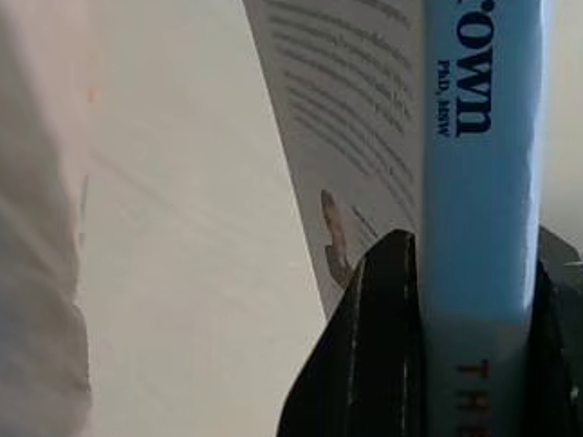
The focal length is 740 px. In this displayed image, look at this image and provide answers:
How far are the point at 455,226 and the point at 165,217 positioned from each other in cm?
38.8

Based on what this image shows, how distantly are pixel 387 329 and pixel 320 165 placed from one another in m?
0.097

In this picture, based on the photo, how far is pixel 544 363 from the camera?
0.075m

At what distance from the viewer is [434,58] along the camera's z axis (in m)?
0.066

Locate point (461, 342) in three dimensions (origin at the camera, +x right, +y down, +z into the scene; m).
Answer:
(0.018, 0.013, 0.076)

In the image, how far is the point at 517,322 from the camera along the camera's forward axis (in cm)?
7.4

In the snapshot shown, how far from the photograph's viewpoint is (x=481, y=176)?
68 mm

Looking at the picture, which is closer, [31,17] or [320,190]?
[320,190]

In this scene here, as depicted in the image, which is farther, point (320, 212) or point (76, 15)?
point (76, 15)

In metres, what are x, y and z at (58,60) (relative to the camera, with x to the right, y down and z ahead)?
(-0.076, -0.053, 0.261)

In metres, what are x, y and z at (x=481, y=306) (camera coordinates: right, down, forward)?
(0.019, 0.009, 0.074)

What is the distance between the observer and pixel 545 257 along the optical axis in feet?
0.265

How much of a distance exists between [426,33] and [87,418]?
0.683 ft

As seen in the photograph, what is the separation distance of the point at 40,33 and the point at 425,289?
210 mm

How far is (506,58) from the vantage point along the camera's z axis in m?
0.064

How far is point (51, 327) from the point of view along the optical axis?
23.1 cm

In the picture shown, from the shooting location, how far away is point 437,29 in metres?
0.065

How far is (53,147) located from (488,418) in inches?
7.73

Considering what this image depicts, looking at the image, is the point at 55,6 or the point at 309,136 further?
the point at 55,6

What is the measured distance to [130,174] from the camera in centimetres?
43.2
